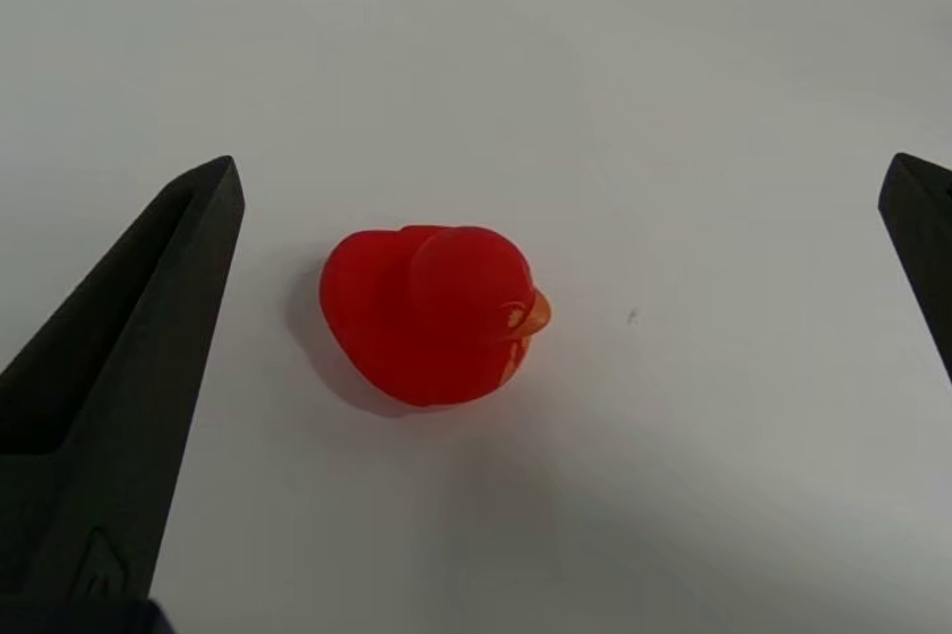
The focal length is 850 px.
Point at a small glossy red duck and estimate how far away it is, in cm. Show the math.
Pixel: (434, 306)
Edges: (330, 326), (548, 301)
Apparent span = sqrt((548 - 330)^2 + (326 - 301)^2) = 219 px
Actual span ≈ 5.1 cm
Depth = focal length * actual span / apparent span = 850 * 5.1 / 219 = 19.8 cm
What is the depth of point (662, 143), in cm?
25.6
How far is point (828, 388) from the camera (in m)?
0.214
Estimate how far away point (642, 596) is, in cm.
18.3
